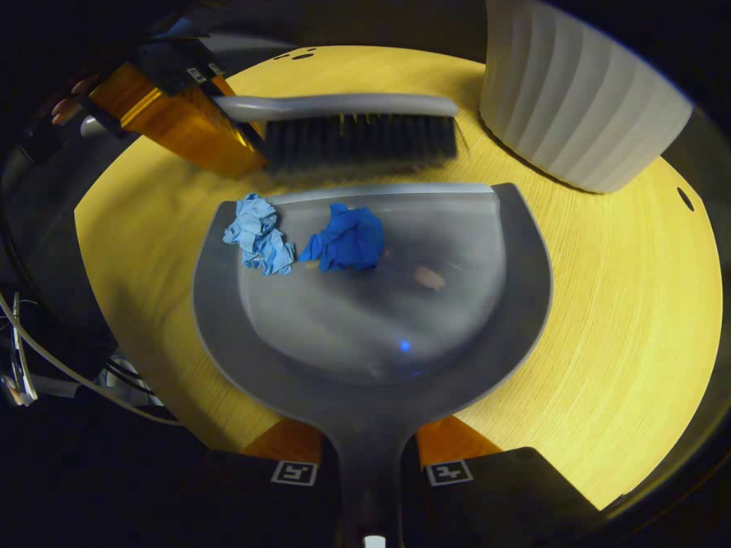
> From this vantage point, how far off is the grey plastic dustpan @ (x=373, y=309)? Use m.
0.143 meters
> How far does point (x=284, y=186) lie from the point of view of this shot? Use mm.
181 millimeters
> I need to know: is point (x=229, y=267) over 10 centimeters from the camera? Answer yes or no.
yes
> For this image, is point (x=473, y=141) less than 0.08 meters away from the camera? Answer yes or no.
no
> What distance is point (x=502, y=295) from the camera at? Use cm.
13.4 centimeters
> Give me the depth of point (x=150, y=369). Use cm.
14.4 centimeters
